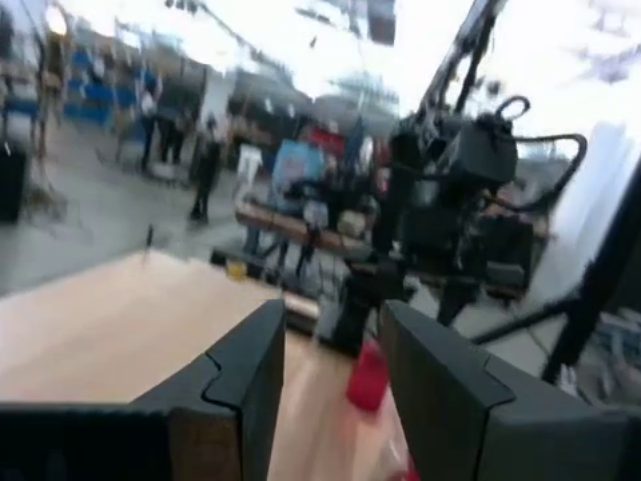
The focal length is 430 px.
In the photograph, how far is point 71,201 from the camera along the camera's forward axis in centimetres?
390.8

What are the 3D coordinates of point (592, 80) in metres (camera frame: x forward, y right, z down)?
(4.537, 2.777, -1.634)

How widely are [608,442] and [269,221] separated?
179.7cm

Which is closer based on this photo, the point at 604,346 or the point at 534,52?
the point at 604,346

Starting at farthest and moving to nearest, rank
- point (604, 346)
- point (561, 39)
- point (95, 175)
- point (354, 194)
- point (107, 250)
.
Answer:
point (95, 175) → point (561, 39) → point (604, 346) → point (107, 250) → point (354, 194)

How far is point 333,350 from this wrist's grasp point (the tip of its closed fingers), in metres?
0.714

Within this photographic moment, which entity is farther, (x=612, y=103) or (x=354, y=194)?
(x=612, y=103)

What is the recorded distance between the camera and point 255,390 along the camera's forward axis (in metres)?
0.067

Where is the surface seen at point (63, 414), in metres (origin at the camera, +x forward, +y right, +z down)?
(0.035, -0.022, 0.015)

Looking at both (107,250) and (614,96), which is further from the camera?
(614,96)

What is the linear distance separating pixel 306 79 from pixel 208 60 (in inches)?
42.73

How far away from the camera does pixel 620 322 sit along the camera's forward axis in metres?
3.500

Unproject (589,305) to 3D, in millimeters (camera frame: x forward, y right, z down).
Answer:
(739, 449, 109)

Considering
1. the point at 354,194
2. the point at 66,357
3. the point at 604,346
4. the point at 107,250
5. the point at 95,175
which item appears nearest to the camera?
the point at 66,357

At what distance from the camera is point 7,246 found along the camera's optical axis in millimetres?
2617

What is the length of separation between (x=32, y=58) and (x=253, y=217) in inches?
127.22

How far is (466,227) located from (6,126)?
163.43 inches

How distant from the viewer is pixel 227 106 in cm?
478.6

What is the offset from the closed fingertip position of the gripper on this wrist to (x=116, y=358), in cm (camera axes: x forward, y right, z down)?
(21.7, -16.3, 7.2)

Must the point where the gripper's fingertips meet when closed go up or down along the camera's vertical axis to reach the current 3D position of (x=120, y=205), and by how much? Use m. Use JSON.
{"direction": "up", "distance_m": 0.380}

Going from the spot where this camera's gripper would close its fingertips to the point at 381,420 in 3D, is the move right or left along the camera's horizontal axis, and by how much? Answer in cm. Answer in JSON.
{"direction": "right", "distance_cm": 8.2}

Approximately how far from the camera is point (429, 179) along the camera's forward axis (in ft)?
1.500

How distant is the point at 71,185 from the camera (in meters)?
4.377

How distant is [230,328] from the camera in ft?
1.432

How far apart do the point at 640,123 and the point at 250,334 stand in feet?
18.552

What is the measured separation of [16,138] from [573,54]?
513.6 cm

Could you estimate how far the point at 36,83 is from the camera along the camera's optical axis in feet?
11.961
